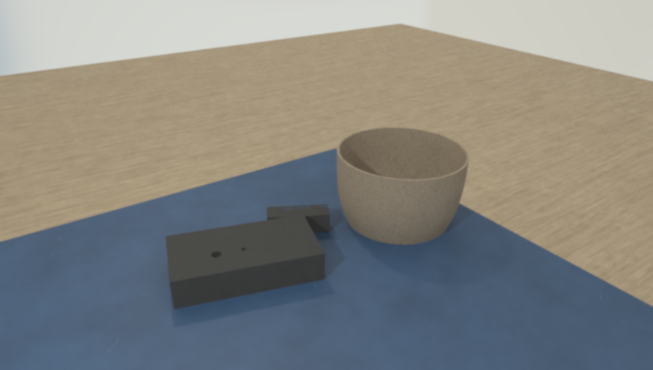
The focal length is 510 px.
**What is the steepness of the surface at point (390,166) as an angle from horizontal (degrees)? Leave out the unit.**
81

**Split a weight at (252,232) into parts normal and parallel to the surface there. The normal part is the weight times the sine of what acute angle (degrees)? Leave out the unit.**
90

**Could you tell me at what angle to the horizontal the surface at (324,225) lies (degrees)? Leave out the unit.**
90

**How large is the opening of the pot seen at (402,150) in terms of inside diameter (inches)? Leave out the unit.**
5.8

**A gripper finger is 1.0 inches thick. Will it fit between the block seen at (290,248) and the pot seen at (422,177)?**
yes

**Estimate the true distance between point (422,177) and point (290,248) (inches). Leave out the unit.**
9.5

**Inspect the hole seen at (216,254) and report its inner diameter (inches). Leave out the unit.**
0.4

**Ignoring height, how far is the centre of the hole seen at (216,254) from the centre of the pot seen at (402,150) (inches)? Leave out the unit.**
9.3

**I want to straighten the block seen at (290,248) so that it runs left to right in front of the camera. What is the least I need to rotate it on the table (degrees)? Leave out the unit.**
18

